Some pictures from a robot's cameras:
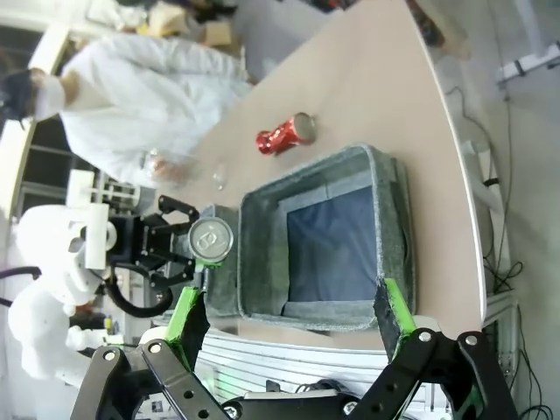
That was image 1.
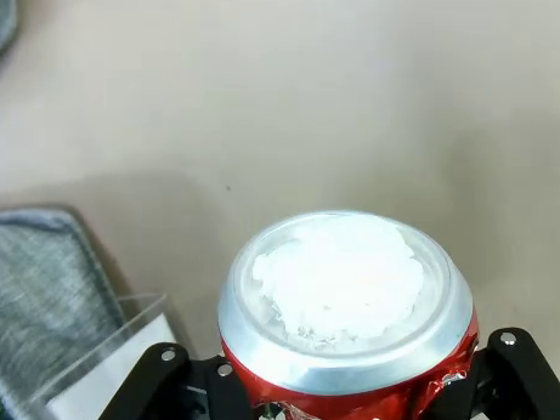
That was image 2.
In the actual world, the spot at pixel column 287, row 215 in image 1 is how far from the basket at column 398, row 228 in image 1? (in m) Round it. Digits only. 0.24
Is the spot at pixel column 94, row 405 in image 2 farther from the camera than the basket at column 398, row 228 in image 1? No
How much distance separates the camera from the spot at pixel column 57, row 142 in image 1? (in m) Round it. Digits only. 4.61
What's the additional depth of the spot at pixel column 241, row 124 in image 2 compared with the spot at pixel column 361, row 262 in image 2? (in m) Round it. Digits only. 0.07
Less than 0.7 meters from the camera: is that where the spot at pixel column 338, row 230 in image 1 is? Yes
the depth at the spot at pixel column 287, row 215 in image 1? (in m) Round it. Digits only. 0.57
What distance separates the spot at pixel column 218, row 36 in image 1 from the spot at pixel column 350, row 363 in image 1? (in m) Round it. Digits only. 3.23
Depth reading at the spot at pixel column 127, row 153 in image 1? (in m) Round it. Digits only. 0.99
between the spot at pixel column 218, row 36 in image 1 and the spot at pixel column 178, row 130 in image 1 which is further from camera spot at pixel column 218, row 36 in image 1
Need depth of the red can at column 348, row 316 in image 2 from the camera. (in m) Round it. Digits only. 0.09
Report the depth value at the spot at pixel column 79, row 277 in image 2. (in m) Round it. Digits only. 0.18
